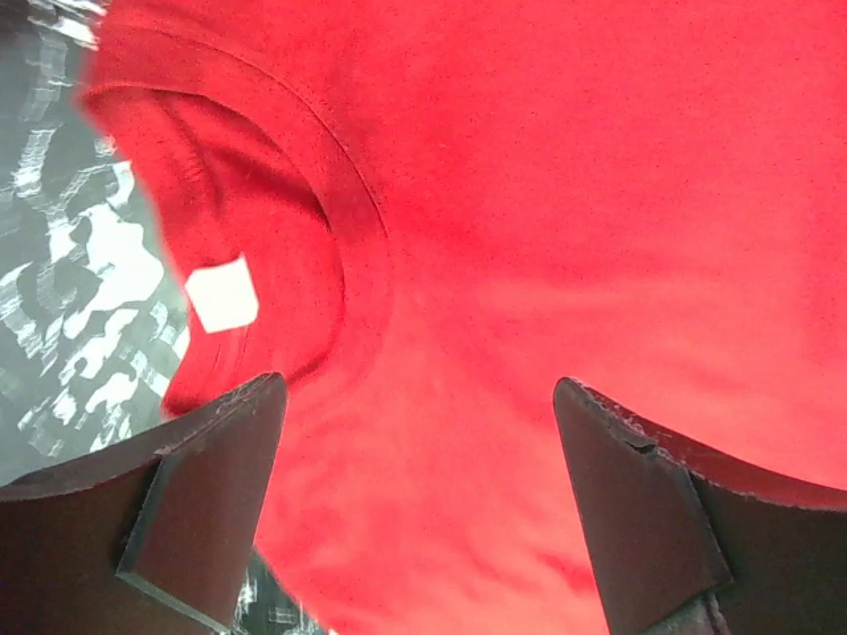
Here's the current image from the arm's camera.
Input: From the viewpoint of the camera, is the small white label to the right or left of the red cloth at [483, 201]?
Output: Left.
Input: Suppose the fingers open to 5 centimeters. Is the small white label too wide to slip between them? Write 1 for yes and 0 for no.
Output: 0
